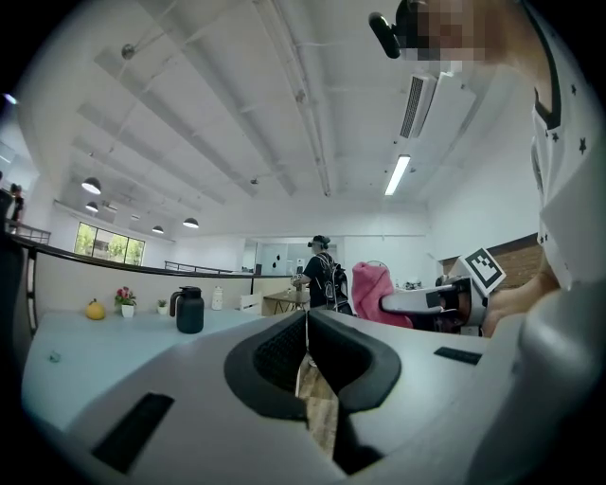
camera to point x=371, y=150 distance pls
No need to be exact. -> From where the picture was taken, point x=371, y=150 is about 2.4m away.
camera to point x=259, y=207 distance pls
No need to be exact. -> From where the picture was taken, point x=259, y=207 is about 4.6m away.
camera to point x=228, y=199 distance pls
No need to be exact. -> From where the picture was taken, point x=228, y=199 is about 4.9m away.
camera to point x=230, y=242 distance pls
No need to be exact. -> From where the picture was taken, point x=230, y=242 is about 4.7m away.
